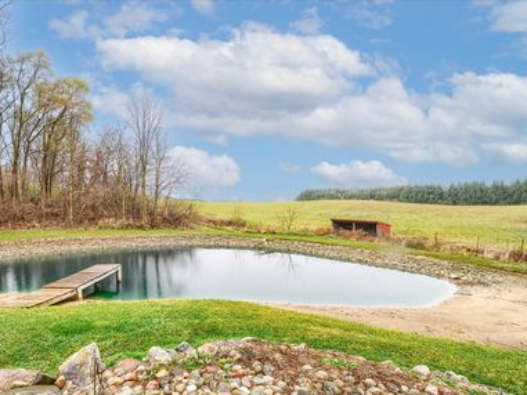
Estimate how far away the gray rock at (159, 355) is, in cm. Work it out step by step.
Edge pixels: (147, 355), (172, 355)
True span ≈ 28.0 cm
Apparent span = 172 - 147 = 25 px
Focal length ≈ 420 px
Depth = focal length × true span / apparent span = 420 × 28.0 / 25 = 470.4 cm
